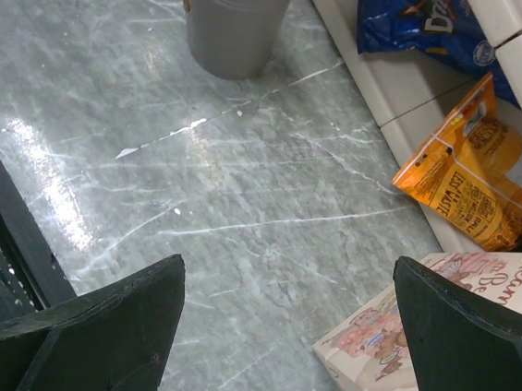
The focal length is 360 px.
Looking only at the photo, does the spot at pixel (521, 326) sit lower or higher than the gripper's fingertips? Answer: In the photo, the spot at pixel (521, 326) appears lower than the gripper's fingertips.
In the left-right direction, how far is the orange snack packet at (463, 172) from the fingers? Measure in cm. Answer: Should be 20.9 centimetres right.
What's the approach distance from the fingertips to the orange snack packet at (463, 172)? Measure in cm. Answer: 26.3 centimetres in the pointing direction.
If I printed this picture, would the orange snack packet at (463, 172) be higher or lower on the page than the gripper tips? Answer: In the picture, the orange snack packet at (463, 172) appears higher than the gripper tips.
